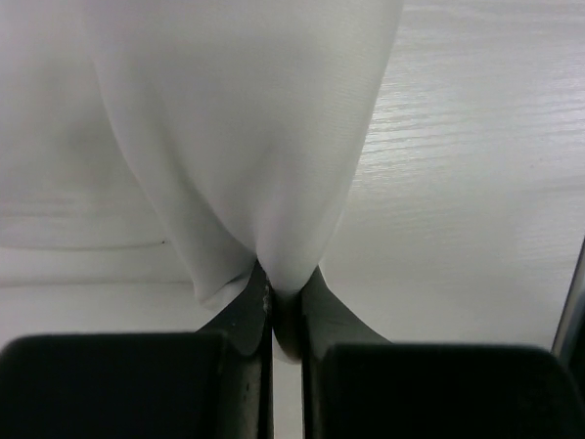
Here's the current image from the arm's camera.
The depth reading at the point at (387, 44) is 5.7in.
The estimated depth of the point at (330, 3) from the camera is 5.1in.
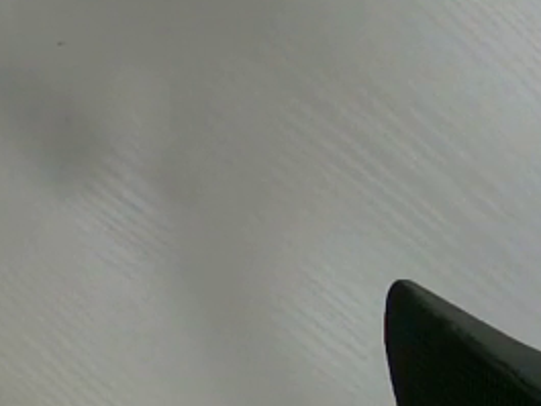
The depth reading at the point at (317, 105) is 11.0in.
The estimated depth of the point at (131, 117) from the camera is 10.9in.
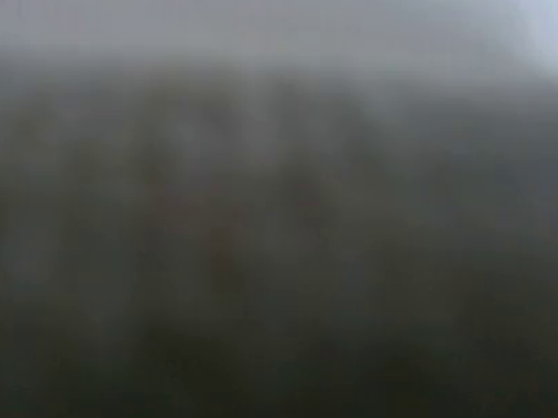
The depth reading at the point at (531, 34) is 7.2in.
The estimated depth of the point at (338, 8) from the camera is 6.9in.
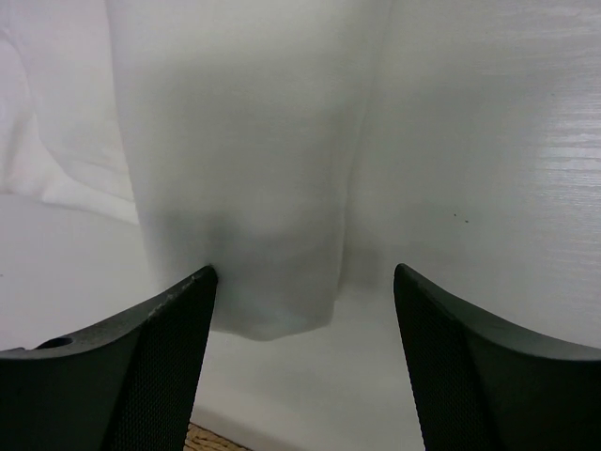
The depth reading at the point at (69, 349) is 2.6in.
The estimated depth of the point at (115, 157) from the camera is 7.7in.
